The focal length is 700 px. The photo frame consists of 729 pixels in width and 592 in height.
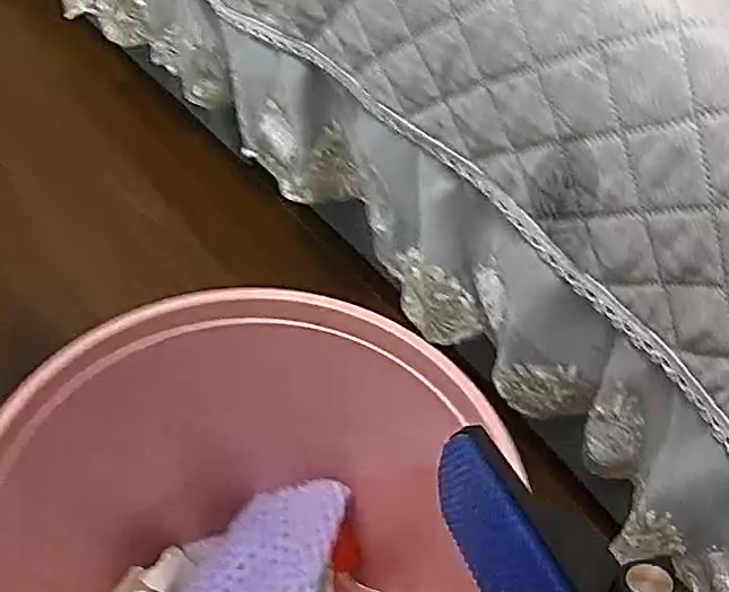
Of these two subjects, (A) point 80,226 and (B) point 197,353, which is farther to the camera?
(A) point 80,226

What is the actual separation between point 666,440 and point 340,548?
0.230 metres

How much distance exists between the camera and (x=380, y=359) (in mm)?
333

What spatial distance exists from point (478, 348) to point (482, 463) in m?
0.375

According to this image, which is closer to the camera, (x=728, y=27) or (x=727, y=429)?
(x=728, y=27)

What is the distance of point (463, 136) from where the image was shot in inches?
14.50

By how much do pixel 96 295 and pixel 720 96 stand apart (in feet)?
2.005

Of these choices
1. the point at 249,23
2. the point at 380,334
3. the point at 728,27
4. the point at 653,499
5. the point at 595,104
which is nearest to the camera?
the point at 728,27

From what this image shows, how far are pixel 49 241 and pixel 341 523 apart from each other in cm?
49.6

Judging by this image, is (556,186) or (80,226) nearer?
(556,186)

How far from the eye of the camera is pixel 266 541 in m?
0.429

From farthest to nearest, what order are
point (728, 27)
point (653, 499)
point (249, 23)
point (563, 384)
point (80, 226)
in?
point (80, 226) → point (249, 23) → point (563, 384) → point (653, 499) → point (728, 27)

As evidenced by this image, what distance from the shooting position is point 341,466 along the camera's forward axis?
0.415 metres

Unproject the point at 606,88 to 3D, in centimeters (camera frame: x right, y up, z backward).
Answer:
(10.7, 8.5, -27.6)

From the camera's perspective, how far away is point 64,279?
688 mm

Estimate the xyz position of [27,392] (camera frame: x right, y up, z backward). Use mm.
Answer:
(-155, -47, -294)

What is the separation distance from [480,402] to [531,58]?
15.4 cm

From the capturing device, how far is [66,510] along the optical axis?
0.332m

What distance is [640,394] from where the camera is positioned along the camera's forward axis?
356mm

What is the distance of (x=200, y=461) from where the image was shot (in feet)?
1.343

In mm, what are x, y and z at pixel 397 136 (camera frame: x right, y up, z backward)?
(22, 96, -416)

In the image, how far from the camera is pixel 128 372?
1.087 feet

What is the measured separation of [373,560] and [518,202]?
253 millimetres
